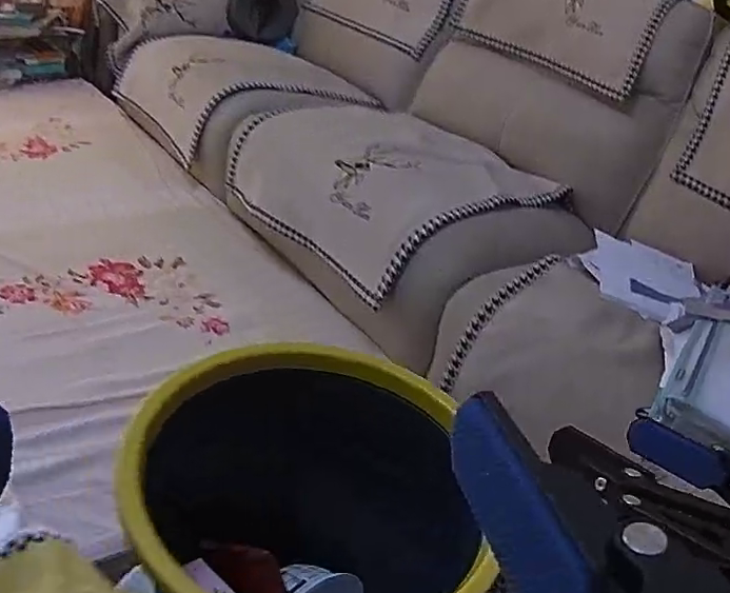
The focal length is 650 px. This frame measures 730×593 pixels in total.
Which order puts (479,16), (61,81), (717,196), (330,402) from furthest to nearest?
(61,81)
(479,16)
(717,196)
(330,402)

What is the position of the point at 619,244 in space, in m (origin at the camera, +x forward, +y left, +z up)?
(1.203, -0.505, 0.090)

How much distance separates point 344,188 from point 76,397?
2.120ft

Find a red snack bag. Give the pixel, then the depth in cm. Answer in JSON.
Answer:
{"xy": [253, 571], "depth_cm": 43.6}

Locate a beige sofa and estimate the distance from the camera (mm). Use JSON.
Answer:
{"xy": [491, 133], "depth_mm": 1622}

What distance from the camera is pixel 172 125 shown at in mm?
1696

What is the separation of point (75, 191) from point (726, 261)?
1.554 m

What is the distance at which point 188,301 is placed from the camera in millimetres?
1267

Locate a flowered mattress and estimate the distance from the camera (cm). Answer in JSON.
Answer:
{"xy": [19, 218], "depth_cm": 136.4}

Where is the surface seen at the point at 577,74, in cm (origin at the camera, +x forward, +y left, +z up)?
(146.6, -54.1, 52.0)

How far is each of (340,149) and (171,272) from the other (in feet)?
1.475

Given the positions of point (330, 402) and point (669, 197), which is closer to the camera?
point (330, 402)

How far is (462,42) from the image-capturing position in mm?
1721

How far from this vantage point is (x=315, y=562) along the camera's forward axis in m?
0.527

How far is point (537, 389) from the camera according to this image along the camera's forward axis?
95.0 cm

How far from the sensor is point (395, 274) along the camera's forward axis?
1.149m

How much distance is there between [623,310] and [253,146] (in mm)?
905

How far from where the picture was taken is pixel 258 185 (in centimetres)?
143.5

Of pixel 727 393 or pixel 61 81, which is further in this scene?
pixel 61 81

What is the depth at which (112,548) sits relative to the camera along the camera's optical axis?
0.781 metres
